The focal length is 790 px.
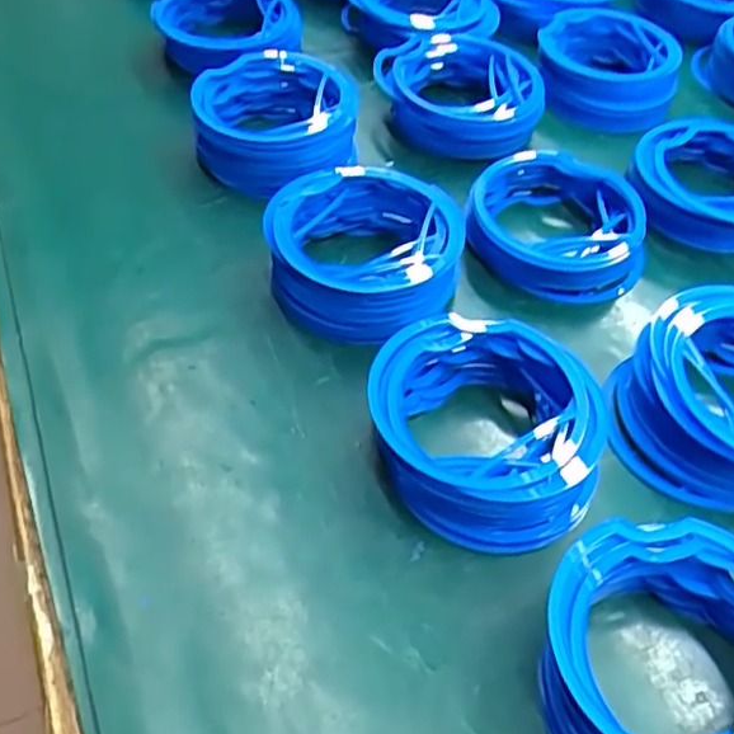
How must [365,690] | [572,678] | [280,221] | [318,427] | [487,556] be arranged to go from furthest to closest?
[280,221] → [318,427] → [487,556] → [365,690] → [572,678]

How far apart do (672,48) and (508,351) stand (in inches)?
12.32

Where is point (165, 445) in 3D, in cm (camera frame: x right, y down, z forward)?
(-9.1, 3.5, 35.9)

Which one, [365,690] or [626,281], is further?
[626,281]

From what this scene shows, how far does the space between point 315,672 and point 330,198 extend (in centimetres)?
24.3

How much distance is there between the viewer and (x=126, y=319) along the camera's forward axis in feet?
1.36

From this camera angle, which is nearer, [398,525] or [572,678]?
[572,678]

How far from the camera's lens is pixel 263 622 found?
310mm

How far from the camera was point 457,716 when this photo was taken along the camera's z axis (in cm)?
29.0

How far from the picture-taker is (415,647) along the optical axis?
0.31m

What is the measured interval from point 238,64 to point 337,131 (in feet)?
0.28

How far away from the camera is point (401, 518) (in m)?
0.34

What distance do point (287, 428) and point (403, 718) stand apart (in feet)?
0.45

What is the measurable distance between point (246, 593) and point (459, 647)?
8.6 centimetres

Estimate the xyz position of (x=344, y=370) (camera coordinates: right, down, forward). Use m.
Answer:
(-0.011, 0.002, 0.399)

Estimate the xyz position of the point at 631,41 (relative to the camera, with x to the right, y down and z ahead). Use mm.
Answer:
(193, -238, 578)

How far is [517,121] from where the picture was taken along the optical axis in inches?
20.16

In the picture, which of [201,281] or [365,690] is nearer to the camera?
[365,690]

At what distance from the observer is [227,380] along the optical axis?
0.38 meters

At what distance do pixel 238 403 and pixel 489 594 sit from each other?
5.68 inches

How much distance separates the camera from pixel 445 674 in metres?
0.30

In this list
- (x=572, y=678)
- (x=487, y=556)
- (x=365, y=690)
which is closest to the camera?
(x=572, y=678)

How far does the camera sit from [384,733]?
288 mm
